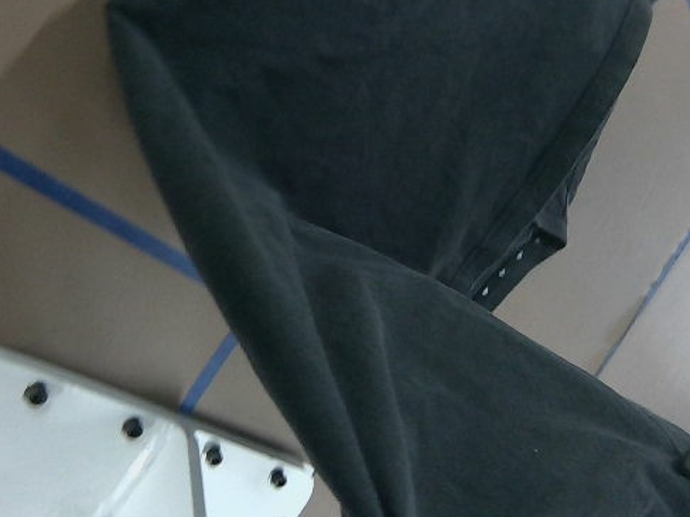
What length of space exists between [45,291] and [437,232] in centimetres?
26.0

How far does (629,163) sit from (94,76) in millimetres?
454

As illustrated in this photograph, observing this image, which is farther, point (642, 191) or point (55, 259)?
point (642, 191)

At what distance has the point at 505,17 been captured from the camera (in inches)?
17.10

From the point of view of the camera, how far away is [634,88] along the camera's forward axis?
0.54 m

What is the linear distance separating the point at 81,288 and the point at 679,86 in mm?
517

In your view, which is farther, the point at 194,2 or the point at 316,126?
the point at 316,126

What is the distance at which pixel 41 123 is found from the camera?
0.31m

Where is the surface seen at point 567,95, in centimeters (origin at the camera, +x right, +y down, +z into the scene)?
(16.6, -12.2, 48.8)

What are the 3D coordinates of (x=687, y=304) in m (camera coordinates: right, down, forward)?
(0.375, 0.050, 0.724)

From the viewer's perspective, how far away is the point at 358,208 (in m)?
0.42

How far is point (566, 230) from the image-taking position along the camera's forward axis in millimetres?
551

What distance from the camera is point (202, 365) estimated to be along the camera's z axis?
40.4 cm

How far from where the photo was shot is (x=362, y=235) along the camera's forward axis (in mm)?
434

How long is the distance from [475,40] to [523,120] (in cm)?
7.9

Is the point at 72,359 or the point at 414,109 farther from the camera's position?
the point at 414,109

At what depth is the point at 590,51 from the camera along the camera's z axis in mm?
485

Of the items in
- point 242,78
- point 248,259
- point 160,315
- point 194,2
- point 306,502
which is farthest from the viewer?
point 306,502

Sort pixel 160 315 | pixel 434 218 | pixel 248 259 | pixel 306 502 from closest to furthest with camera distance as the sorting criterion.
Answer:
1. pixel 248 259
2. pixel 160 315
3. pixel 434 218
4. pixel 306 502

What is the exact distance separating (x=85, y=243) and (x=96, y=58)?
9.3 centimetres

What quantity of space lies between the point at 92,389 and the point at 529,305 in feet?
1.20

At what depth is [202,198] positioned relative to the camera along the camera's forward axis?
10.91 inches

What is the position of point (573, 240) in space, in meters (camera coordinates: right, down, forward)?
(0.198, -0.015, 0.571)
